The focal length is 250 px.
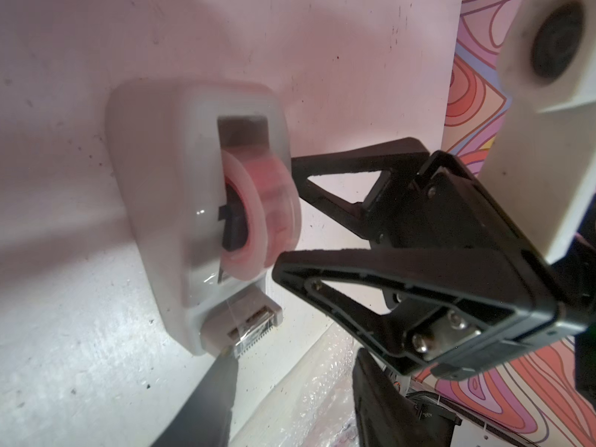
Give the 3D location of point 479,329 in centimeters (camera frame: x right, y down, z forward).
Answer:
(6.4, 3.5, 9.0)

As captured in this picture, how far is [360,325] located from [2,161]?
0.451ft

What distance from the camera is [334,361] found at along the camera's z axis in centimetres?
30.3

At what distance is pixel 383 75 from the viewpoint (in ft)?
0.87

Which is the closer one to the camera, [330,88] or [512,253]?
[512,253]

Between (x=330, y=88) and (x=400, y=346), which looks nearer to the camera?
(x=400, y=346)

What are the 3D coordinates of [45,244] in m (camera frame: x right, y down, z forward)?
(-0.090, 0.007, 0.086)

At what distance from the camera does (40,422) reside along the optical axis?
3.78 inches

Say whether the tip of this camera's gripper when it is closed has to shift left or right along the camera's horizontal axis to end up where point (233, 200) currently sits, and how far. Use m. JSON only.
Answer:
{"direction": "left", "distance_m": 0.020}

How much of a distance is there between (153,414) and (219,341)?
0.07 meters

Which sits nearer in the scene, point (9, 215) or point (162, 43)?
point (9, 215)

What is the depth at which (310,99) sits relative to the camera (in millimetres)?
180

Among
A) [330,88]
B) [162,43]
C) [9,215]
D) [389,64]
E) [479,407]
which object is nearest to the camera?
[9,215]

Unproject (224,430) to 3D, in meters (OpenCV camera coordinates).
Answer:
(-0.023, 0.061, 0.079)

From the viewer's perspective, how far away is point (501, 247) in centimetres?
9.4

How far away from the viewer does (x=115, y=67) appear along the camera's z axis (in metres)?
0.09

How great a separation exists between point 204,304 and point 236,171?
58mm

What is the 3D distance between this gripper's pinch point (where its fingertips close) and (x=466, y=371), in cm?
7.8

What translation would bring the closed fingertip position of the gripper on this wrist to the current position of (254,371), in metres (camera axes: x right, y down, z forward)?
(-0.031, 0.058, 0.098)

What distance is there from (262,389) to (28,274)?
176mm

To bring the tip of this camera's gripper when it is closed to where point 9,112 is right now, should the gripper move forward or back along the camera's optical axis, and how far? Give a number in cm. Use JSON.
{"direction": "back", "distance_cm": 2.3}

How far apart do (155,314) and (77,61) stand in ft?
0.34

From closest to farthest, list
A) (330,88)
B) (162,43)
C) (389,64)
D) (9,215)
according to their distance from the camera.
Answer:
(9,215) → (162,43) → (330,88) → (389,64)

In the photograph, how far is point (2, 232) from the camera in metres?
0.08

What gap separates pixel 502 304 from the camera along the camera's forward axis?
0.08 m

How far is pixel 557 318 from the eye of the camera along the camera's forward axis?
3.31 inches

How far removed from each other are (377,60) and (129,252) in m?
0.27
